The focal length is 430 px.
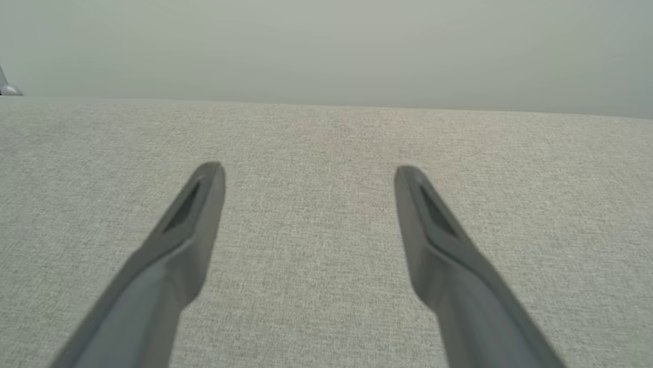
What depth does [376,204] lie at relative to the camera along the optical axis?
1.068 feet

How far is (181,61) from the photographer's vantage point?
0.681 m

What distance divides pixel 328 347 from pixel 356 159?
173 mm

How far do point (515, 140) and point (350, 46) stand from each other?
1.008 feet

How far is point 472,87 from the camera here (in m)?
0.648

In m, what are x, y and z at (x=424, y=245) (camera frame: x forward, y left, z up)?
(0.088, -0.019, -0.012)

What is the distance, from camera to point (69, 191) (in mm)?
330

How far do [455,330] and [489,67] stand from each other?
0.621 meters

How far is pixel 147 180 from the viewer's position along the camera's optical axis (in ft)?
1.120

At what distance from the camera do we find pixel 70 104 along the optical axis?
46.5cm

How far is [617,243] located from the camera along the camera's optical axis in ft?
1.000

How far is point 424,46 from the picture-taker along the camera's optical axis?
61.4 centimetres

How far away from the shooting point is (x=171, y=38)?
0.655m

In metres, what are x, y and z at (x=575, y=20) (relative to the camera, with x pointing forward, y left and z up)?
(0.570, -0.332, 0.218)

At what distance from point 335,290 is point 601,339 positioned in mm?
146

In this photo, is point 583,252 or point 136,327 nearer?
point 136,327

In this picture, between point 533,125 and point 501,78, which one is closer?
point 533,125

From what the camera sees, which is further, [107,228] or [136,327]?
[107,228]

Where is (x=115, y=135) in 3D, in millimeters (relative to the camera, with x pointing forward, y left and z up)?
(400, 207, 47)

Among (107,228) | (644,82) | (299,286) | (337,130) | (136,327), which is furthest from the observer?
(644,82)

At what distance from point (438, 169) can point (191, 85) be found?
0.500 m

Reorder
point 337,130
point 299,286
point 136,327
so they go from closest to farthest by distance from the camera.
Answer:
point 136,327
point 299,286
point 337,130

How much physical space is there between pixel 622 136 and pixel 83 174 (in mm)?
497
